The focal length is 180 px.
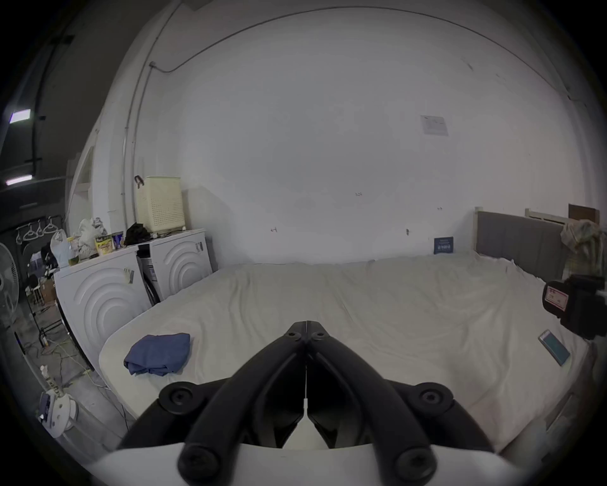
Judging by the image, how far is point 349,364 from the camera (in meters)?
0.062

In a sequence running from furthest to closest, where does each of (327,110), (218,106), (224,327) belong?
(218,106)
(327,110)
(224,327)

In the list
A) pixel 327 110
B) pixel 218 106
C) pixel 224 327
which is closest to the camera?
pixel 224 327

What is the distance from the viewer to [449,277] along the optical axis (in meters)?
0.692

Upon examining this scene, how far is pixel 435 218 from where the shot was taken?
1.066 m

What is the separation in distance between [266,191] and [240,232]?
0.400 metres

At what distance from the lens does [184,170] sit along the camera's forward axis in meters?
1.441

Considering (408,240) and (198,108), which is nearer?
(408,240)

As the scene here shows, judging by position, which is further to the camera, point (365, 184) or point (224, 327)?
point (365, 184)

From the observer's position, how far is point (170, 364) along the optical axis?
35.6 centimetres

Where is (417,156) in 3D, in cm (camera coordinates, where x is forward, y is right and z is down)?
(100.9, 79.5, -61.1)

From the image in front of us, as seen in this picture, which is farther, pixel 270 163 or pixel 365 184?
pixel 270 163

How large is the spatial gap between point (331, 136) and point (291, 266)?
0.956m

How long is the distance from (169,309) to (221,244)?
875mm

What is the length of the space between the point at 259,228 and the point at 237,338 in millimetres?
975

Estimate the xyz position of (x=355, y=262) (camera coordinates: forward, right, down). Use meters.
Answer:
(1.156, 0.339, 0.128)

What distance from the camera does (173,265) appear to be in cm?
101.1

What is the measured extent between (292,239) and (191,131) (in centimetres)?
149.9

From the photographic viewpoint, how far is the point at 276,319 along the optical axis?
24.32 inches

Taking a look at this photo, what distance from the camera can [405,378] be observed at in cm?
29.8

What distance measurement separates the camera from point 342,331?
1.679ft

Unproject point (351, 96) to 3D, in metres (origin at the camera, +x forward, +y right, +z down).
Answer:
(1.008, 0.352, -1.083)

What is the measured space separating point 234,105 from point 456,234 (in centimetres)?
210.0
